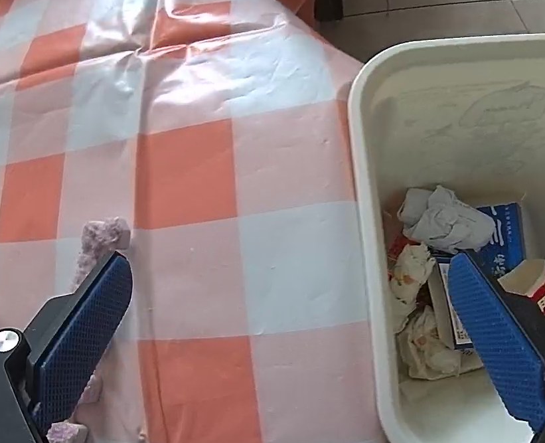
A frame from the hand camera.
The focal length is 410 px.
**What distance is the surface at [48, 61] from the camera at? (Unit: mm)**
249

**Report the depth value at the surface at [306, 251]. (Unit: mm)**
184

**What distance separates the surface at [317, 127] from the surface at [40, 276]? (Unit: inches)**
6.9

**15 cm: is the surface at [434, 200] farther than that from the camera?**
Yes.

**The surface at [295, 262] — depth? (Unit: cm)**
18.4

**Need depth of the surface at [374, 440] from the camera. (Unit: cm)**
15.6

